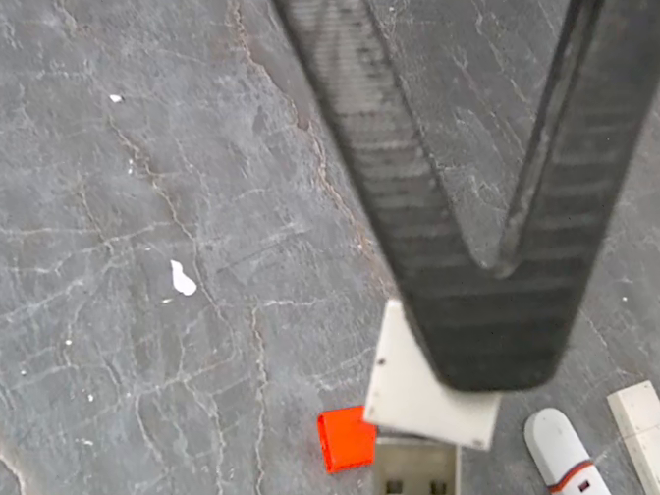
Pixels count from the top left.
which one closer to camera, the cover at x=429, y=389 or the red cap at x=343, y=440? cover
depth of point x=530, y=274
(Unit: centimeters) 7.9
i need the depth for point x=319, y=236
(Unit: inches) 9.2
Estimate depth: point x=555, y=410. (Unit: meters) 0.219
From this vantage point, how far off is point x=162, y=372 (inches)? 7.8
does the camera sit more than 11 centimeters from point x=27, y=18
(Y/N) Y
